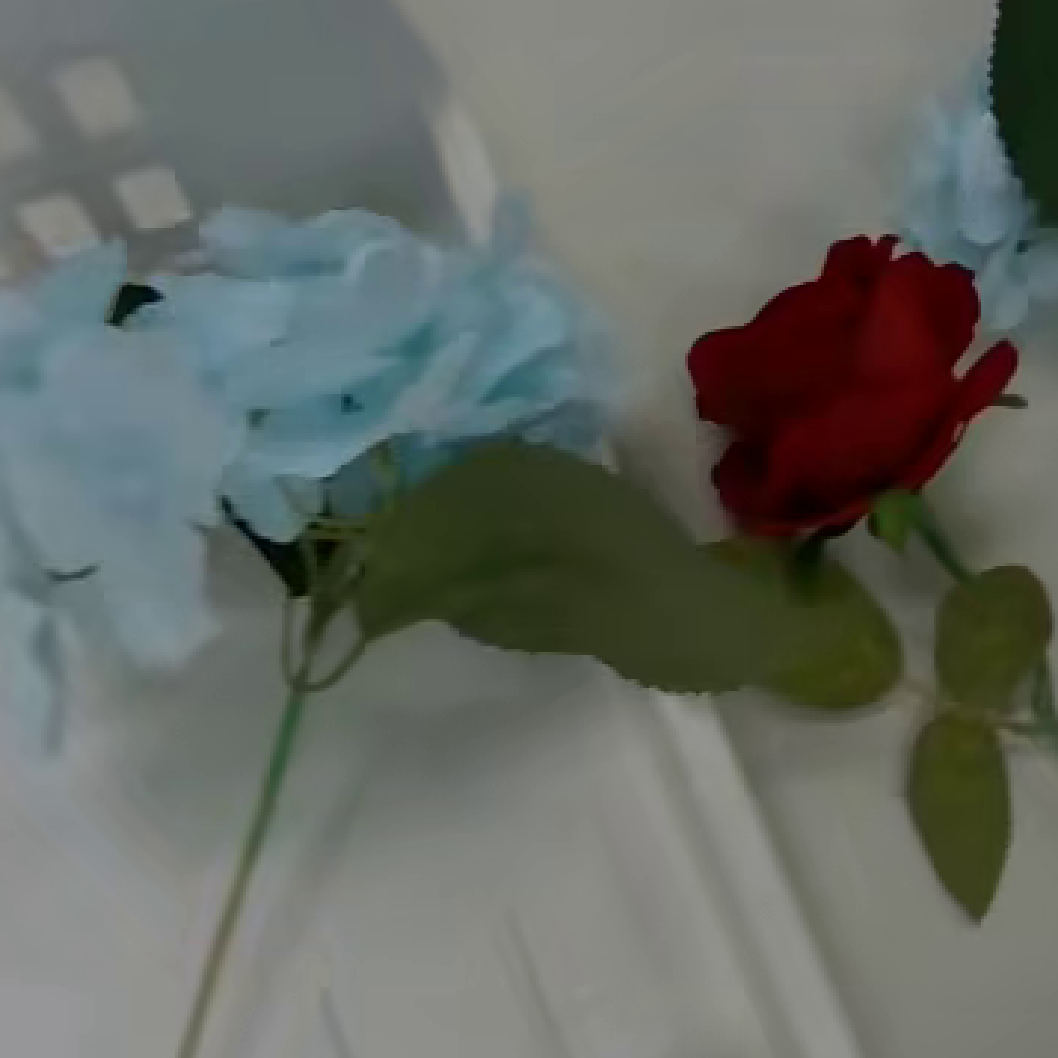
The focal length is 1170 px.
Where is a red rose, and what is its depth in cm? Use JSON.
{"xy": [843, 389], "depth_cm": 29.3}
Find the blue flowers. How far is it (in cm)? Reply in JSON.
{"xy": [250, 389], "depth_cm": 22.1}
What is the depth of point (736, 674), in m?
0.27
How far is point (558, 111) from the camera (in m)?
0.37
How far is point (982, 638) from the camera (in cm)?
35.1
